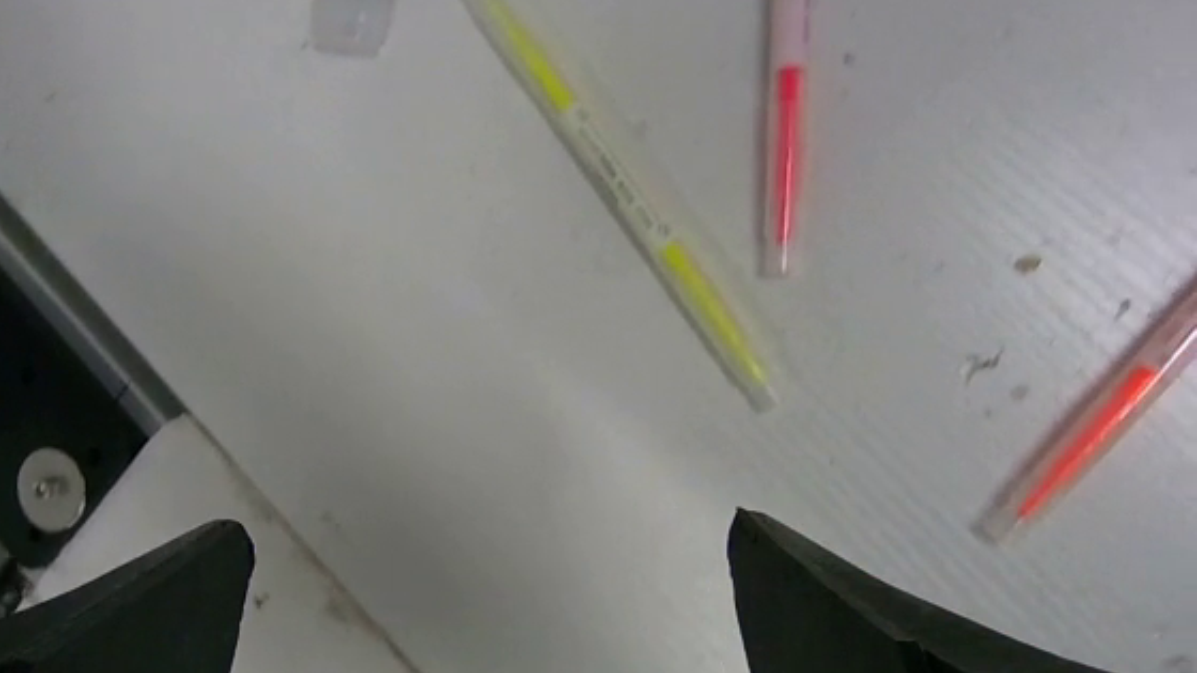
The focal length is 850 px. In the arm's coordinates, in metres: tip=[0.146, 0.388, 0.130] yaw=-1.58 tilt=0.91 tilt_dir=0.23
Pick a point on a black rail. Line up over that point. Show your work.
Black rail: pixel (26, 276)
Spot straight below the gripper: (602, 490)
Error right in the picture ~ -0.211 m
Error up in the picture ~ 0.075 m
Picture right, in the arm's axes = (cos(yaw), sin(yaw)) = (cos(-1.58), sin(-1.58)) = (-0.009, -1.000)
Picture up, in the arm's axes = (-sin(yaw), cos(yaw)) = (1.000, -0.009)
Move = error right * picture right + error up * picture up = -0.211 * (-0.009, -1.000) + 0.075 * (1.000, -0.009) = (0.077, 0.210) m
Target = tip + move = (0.146, 0.388) + (0.077, 0.210) = (0.223, 0.598) m
Length of the move = sqrt(0.077**2 + 0.210**2) = 0.224 m
Lined up before the move (within 0.02 m)? 0.224 >= 0.02, so no
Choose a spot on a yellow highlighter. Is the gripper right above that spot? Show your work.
Yellow highlighter: pixel (620, 186)
Spot straight below the gripper: (602, 490)
Error right in the picture ~ 0.007 m
Error up in the picture ~ 0.087 m
Picture right, in the arm's axes = (cos(yaw), sin(yaw)) = (cos(-1.58), sin(-1.58)) = (-0.009, -1.000)
Picture up, in the arm's axes = (-sin(yaw), cos(yaw)) = (1.000, -0.009)
Move = error right * picture right + error up * picture up = 0.007 * (-0.009, -1.000) + 0.087 * (1.000, -0.009) = (0.087, -0.008) m
Target = tip + move = (0.146, 0.388) + (0.087, -0.008) = (0.233, 0.380) m
Length of the move = sqrt(0.087**2 + (-0.008)**2) = 0.087 m
Lined up (within 0.02 m)? 0.087 >= 0.02, so no
